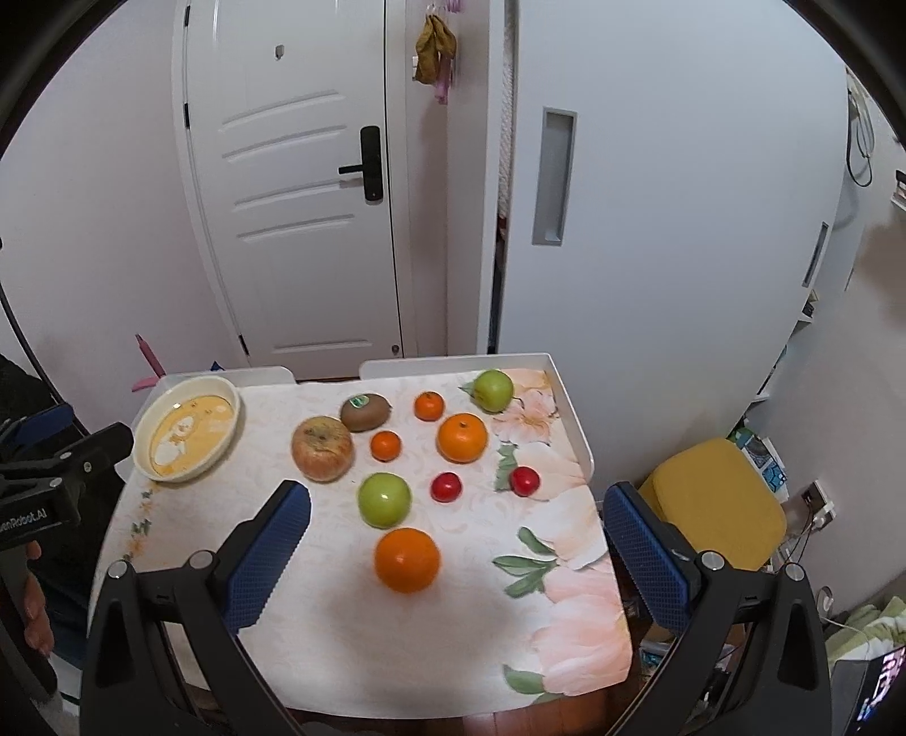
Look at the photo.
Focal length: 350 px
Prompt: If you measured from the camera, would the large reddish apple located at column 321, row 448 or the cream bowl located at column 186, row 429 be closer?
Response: large reddish apple

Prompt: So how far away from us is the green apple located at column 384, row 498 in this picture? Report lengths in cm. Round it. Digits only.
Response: 31

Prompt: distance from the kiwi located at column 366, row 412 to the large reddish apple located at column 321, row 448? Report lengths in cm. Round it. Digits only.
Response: 8

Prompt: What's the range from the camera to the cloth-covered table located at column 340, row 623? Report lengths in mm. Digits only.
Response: 253

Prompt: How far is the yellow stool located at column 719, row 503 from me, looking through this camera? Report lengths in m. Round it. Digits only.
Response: 0.64

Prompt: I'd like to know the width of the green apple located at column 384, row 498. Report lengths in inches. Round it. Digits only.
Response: 2

